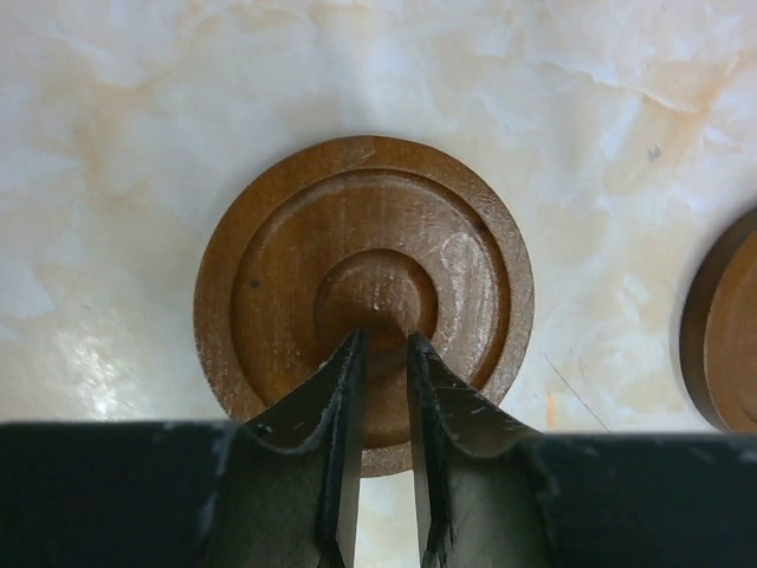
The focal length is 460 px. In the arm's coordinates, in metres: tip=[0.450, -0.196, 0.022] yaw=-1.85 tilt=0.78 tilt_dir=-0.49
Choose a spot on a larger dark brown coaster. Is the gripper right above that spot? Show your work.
Larger dark brown coaster: at (374, 233)
Going straight down, the gripper lands at: (386, 342)
Gap right in the picture ~ -0.004 m
Gap up in the picture ~ 0.035 m
Picture right, in the arm's axes = (cos(yaw), sin(yaw)) = (cos(-1.85), sin(-1.85)) = (-0.276, -0.961)
Picture up, in the arm's axes = (-sin(yaw), cos(yaw)) = (0.961, -0.276)
Move = gap right * picture right + gap up * picture up = -0.004 * (-0.276, -0.961) + 0.035 * (0.961, -0.276) = (0.035, -0.006) m
New position = tip + move = (0.450, -0.196) + (0.035, -0.006) = (0.485, -0.202) m
Length of the move = sqrt(0.035**2 + (-0.006)**2) = 0.036 m
Lined up (within 0.02 m)? 0.036 >= 0.02, so no
